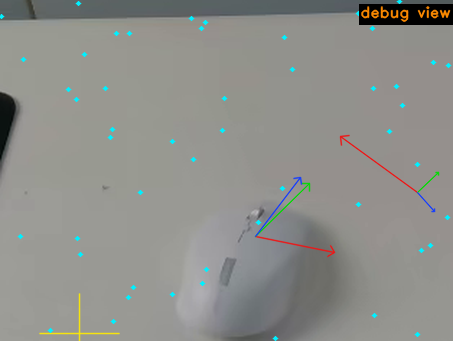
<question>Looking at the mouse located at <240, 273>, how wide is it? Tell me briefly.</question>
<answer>Roughly 2.8 inches.</answer>
